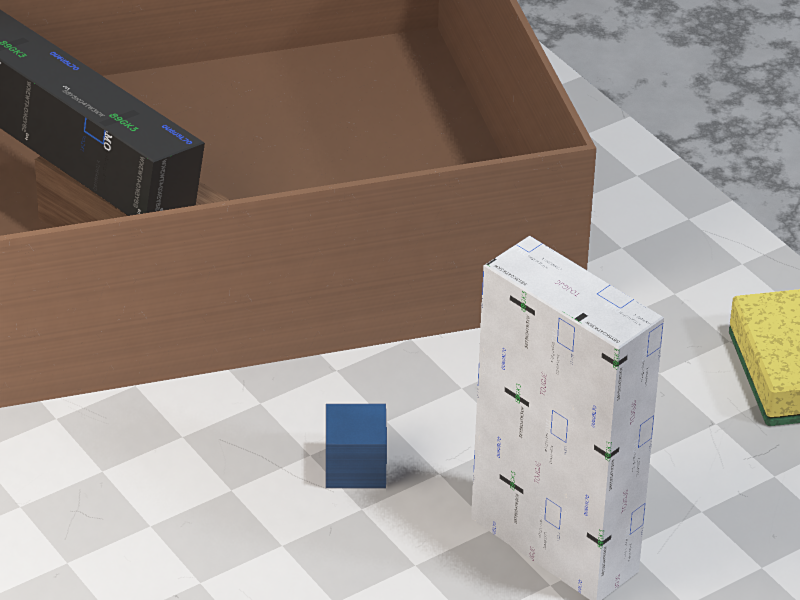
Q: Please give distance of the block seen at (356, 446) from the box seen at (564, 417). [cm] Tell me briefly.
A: Estimated: 15 cm.
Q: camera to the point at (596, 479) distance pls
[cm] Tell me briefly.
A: That's 158 cm.
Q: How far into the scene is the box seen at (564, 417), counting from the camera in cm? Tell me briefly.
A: About 158 cm.
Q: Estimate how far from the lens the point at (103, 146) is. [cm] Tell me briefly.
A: Looks like 179 cm.
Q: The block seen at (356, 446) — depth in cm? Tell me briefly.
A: That's 168 cm.
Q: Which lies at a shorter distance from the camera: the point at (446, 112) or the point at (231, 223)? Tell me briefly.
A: The point at (231, 223) is closer to the camera.
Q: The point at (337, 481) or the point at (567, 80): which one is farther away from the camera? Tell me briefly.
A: I'd go with the point at (567, 80).
